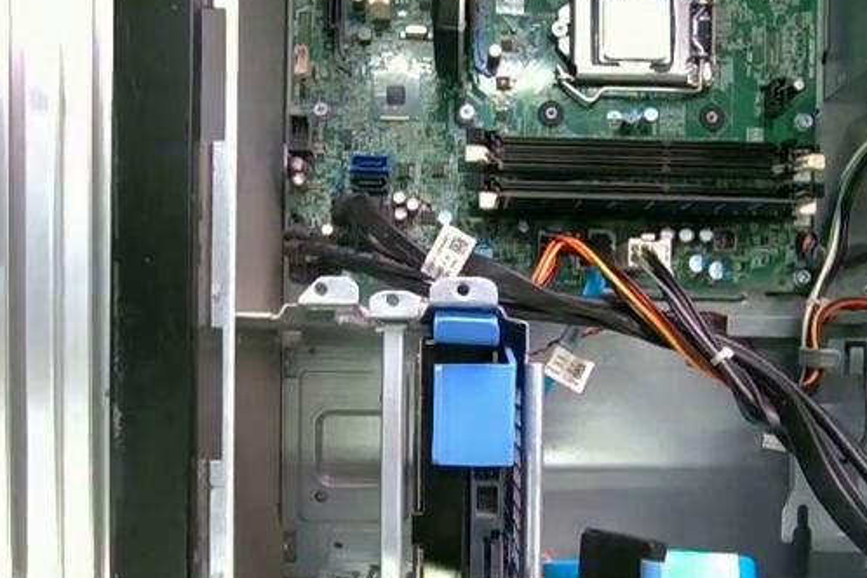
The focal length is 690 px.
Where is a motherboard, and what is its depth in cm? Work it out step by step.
Pixel: (514, 87)
Edge pixels: (289, 114), (817, 114)
Size in pixels = 817 − 289 = 528 px
Physical size ≈ 24.3 cm
Depth = focal length × physical size ÷ size in pixels = 690 × 24.3 ÷ 528 = 31.8 cm
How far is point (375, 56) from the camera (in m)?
0.313
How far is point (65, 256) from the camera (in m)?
0.329
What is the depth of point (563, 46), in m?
0.315
